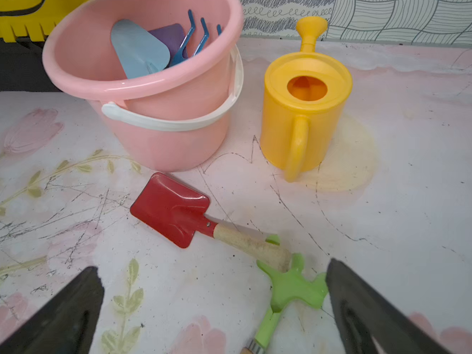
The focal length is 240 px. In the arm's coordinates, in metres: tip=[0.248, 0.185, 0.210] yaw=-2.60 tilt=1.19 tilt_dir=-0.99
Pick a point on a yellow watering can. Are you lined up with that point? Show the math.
Yellow watering can: pixel (308, 81)
Spot straight below the gripper: (234, 332)
Error right in the picture: about 0.104 m
Error up in the picture: about 0.207 m
Picture right, in the arm's axes = (cos(yaw), sin(yaw)) = (cos(-2.60), sin(-2.60)) = (-0.857, -0.516)
Picture up, in the arm's axes = (-sin(yaw), cos(yaw)) = (0.516, -0.857)
Move = error right * picture right + error up * picture up = 0.104 * (-0.857, -0.516) + 0.207 * (0.516, -0.857) = (0.018, -0.231) m
Goal = tip + move = (0.248, 0.185) + (0.018, -0.231) = (0.266, -0.046) m
Length of the move = sqrt(0.018^2 + (-0.231)^2) = 0.232 m
Lined up (within 0.02 m)? 0.232 >= 0.02, so no
